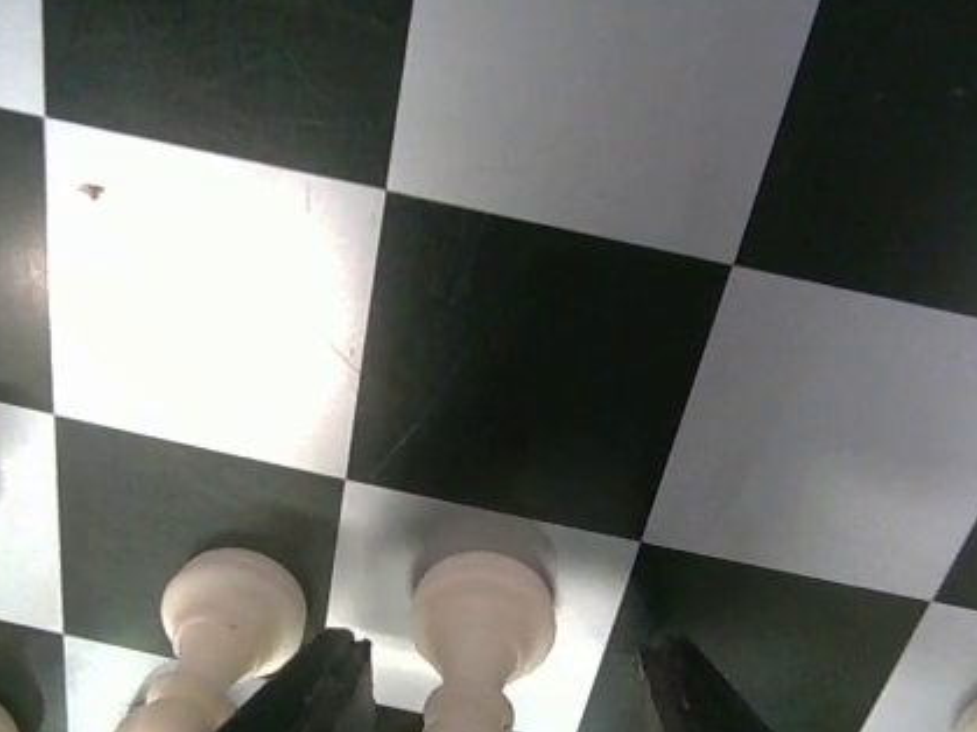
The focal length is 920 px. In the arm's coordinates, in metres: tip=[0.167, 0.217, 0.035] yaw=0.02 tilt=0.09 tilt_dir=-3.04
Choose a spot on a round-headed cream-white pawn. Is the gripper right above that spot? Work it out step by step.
Round-headed cream-white pawn: pixel (481, 607)
Spot straight below the gripper: (510, 685)
Gap right in the picture ≈ -0.003 m
Gap up in the picture ≈ 0.008 m
Picture right, in the arm's axes = (cos(yaw), sin(yaw)) = (cos(0.02), sin(0.02)) = (1.000, 0.020)
Picture up, in the arm's axes = (-sin(yaw), cos(yaw)) = (-0.020, 1.000)
Move = gap right · picture right + gap up · picture up = -0.003 · (1.000, 0.020) + 0.008 · (-0.020, 1.000) = (-0.003, 0.008) m
Goal = tip + move = (0.167, 0.217) + (-0.003, 0.008) = (0.164, 0.225) m
Length of the move = √((-0.003)² + 0.008²) = 0.009 m
Lined up (within 0.02 m)? 0.009 < 0.02, so yes
